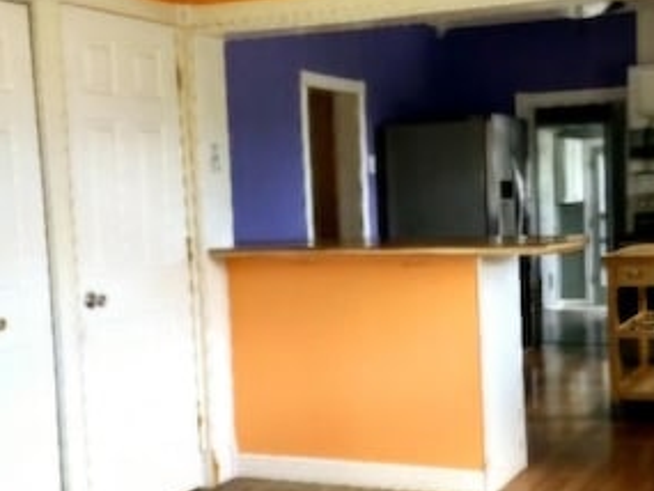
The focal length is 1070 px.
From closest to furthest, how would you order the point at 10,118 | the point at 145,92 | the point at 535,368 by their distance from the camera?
the point at 10,118 < the point at 145,92 < the point at 535,368

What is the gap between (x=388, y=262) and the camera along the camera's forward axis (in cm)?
433

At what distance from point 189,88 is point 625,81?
430 centimetres

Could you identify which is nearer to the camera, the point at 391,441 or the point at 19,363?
the point at 19,363

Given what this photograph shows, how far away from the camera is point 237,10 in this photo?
431 centimetres

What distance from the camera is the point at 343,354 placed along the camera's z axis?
4430mm

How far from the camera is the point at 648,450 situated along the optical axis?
4.68 metres

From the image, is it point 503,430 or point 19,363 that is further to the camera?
point 503,430

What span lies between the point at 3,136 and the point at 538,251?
6.43 feet

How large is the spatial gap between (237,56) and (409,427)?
2.27 meters

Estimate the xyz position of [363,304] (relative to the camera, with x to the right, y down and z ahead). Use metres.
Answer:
(0.15, 0.24, 4.38)

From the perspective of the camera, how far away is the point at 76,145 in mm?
3785

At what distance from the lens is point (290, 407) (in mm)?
4537

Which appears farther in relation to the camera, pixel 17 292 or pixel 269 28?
pixel 269 28

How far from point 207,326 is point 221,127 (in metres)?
0.84

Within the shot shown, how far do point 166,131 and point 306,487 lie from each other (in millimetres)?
1559

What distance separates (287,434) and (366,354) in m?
0.51

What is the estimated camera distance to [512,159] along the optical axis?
24.3ft

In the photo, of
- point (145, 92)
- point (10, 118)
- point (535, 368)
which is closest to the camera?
point (10, 118)

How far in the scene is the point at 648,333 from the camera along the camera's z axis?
17.4 feet

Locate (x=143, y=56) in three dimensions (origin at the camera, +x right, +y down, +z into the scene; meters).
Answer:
(-0.70, -0.72, 4.16)

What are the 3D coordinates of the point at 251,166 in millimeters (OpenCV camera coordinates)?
(-386, -406, 5542)

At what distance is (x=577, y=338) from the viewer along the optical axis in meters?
7.77
